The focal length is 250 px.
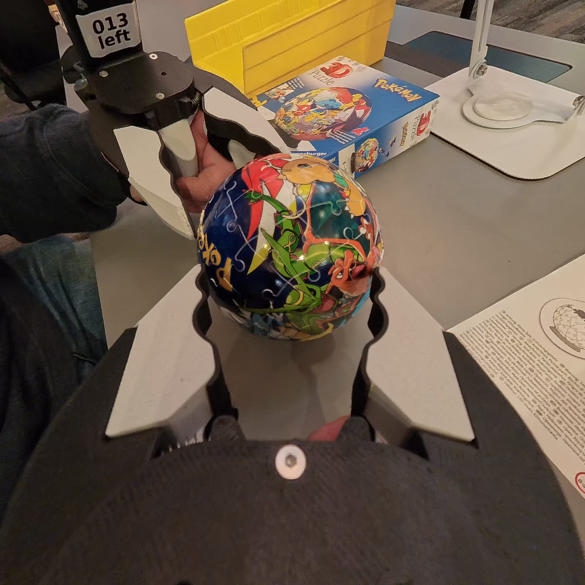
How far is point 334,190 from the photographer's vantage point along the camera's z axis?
0.397 feet

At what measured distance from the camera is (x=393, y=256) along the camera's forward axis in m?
0.252

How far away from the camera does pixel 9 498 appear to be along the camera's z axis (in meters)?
0.197

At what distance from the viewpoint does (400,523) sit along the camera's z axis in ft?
0.141

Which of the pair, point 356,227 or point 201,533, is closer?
point 201,533

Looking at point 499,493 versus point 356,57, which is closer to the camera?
point 499,493

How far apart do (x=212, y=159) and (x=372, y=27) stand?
15.71 inches

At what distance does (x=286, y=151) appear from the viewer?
0.613 feet

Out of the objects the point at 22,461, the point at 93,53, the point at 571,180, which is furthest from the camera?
the point at 571,180

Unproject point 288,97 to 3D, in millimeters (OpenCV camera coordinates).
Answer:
(-7, -268, 341)

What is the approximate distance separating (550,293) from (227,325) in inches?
11.00

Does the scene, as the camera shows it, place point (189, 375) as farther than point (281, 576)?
Yes

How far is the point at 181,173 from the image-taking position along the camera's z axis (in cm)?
22.2

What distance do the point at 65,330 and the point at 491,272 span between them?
46.0 centimetres

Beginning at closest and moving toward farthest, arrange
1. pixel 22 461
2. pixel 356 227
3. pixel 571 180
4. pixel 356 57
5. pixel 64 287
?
pixel 356 227 < pixel 22 461 < pixel 571 180 < pixel 64 287 < pixel 356 57

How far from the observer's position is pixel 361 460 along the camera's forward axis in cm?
5.1

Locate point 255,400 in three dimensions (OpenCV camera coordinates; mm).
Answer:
(-30, 88, 206)

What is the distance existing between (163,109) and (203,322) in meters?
0.183

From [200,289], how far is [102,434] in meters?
0.064

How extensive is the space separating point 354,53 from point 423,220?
351 mm

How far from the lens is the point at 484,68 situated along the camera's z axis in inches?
13.35

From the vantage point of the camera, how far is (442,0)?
7.162 feet

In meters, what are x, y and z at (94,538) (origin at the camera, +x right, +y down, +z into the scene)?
(-0.032, 0.039, 0.040)
